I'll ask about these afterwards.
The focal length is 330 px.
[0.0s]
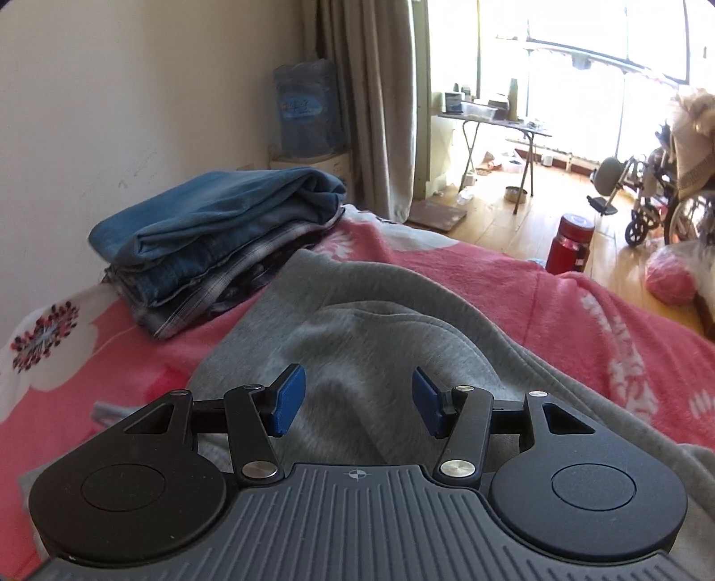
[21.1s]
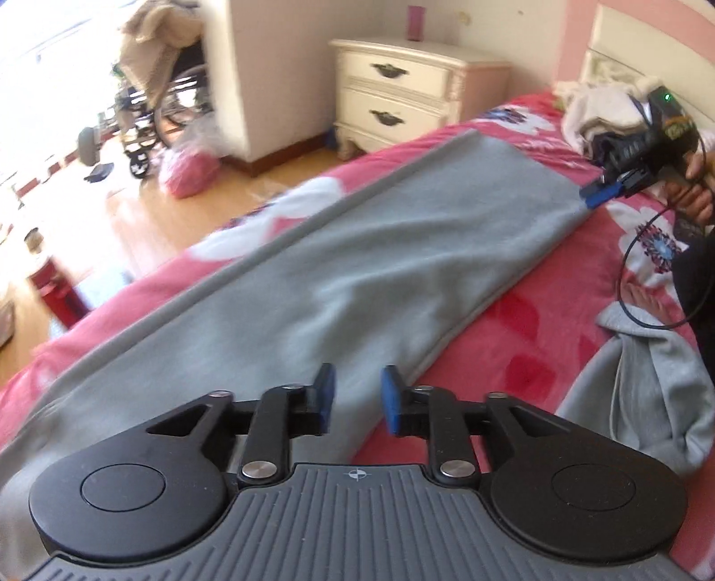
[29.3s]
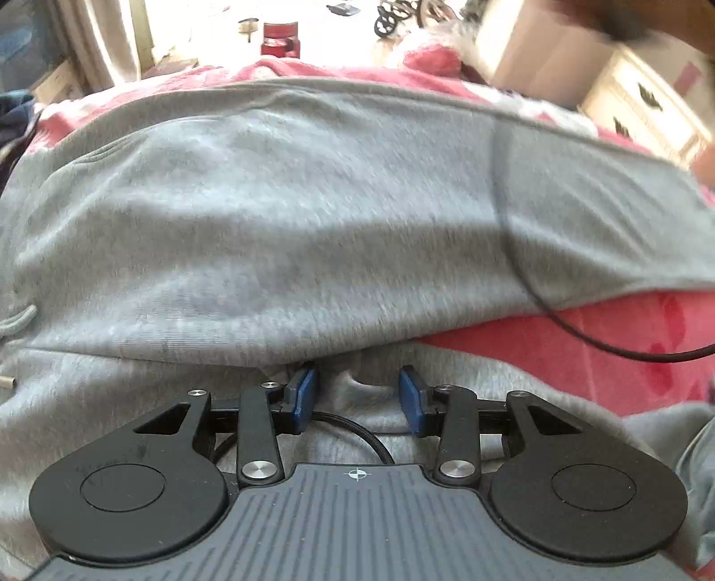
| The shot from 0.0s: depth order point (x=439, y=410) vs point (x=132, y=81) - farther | point (x=132, y=81) |
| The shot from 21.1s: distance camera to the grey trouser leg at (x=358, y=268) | 29.1 cm |
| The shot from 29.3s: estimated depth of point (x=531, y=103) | 28.9 cm |
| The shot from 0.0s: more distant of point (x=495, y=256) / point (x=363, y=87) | point (x=363, y=87) |
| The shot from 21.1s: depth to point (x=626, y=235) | 37.4 cm |
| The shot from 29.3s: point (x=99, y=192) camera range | 14.5 cm |
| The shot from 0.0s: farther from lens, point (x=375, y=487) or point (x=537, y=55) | point (x=537, y=55) |
